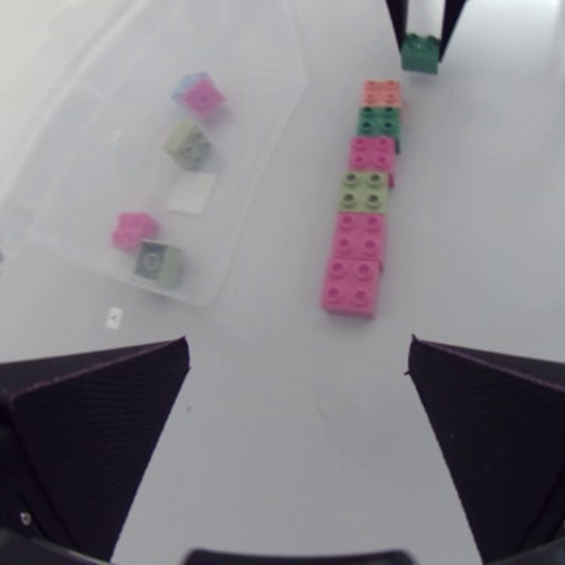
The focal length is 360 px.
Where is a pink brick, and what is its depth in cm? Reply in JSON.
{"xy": [349, 297], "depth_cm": 20.7}
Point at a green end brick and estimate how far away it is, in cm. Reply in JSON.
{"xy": [418, 52], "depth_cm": 25.1}
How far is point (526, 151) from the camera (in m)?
0.227
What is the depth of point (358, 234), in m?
0.221
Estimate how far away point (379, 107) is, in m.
0.256
